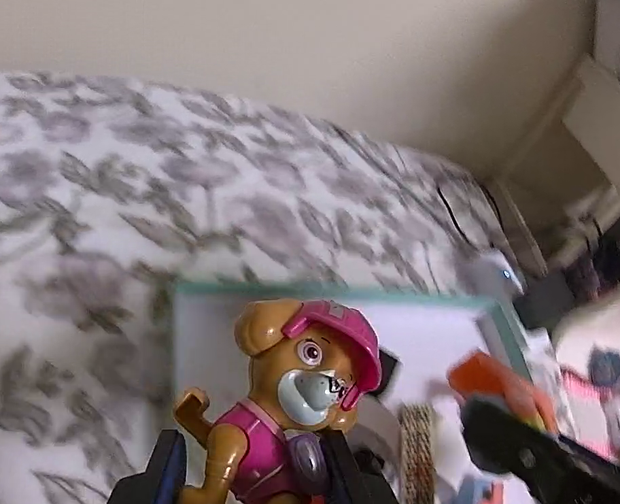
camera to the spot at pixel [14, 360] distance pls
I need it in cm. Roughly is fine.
19 cm
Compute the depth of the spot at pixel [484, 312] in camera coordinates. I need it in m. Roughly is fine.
0.36 m
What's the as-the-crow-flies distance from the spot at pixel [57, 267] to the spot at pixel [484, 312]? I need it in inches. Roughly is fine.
14 in
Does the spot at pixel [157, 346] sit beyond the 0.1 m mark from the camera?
yep
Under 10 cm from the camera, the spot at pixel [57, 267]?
nope
